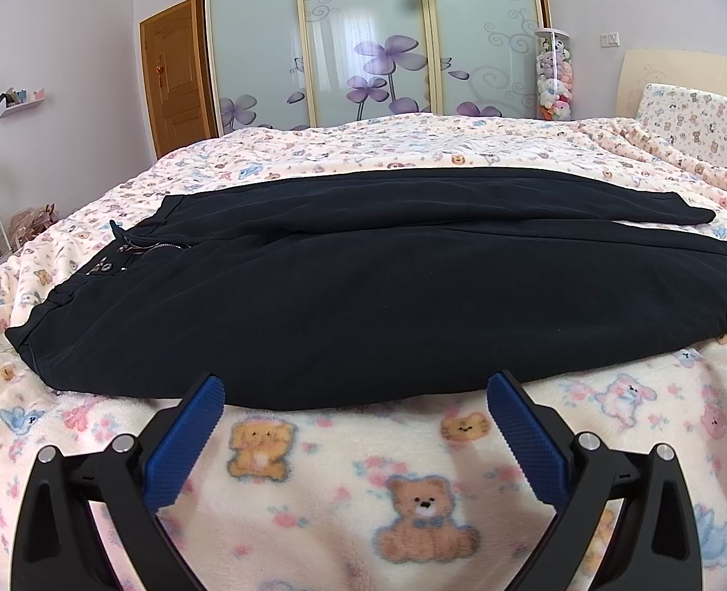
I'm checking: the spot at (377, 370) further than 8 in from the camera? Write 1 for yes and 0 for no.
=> 0
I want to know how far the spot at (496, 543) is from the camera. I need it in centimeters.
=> 7.7 cm.
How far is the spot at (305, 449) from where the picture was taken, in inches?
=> 4.6 in.
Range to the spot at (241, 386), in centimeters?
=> 14.1 cm.
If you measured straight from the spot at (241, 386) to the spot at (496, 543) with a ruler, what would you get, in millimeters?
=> 129 mm.
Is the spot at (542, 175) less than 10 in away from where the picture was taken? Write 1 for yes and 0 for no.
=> 0
